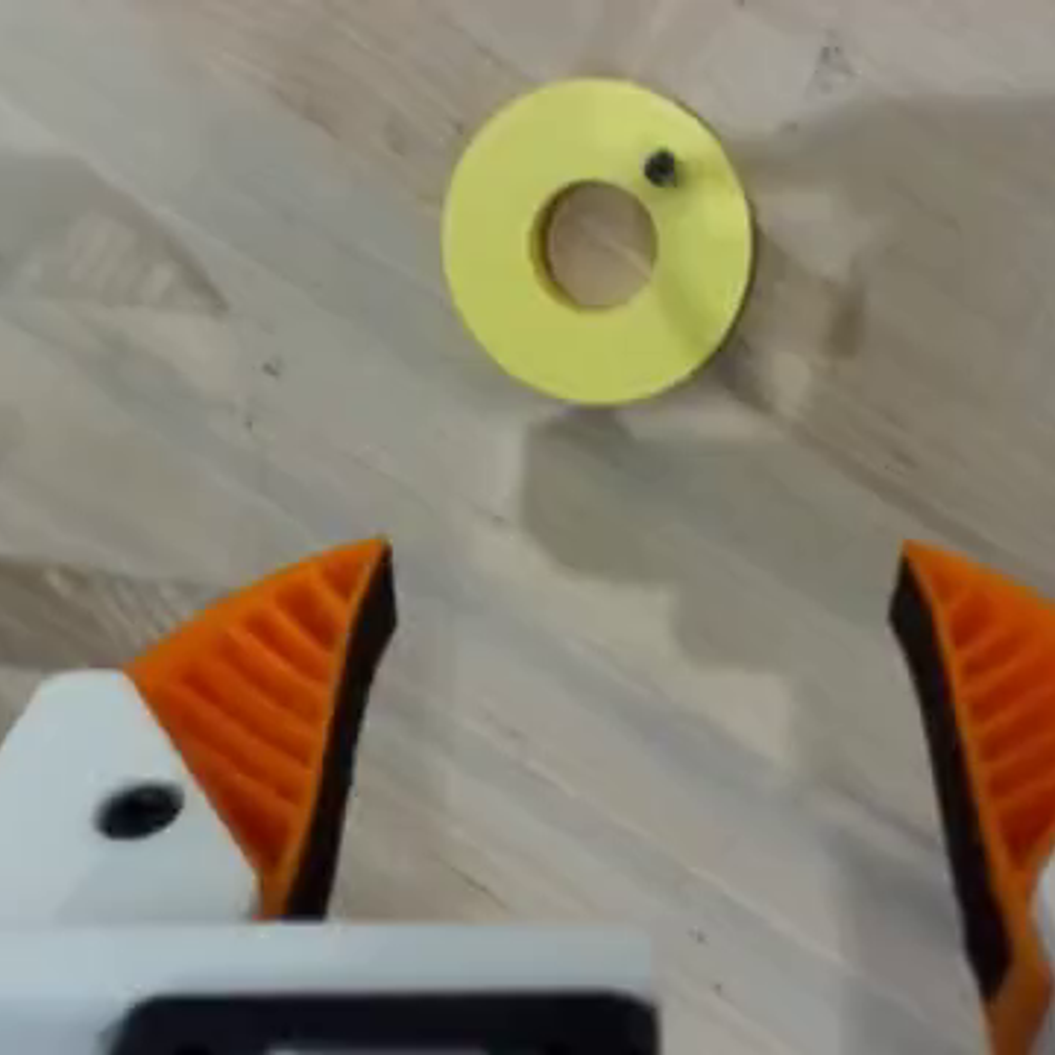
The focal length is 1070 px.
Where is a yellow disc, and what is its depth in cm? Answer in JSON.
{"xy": [575, 133], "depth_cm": 29.6}
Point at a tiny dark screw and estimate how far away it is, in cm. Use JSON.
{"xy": [657, 171], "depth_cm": 29.3}
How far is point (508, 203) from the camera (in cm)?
30.5
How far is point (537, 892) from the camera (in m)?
0.391
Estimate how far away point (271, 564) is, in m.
0.368
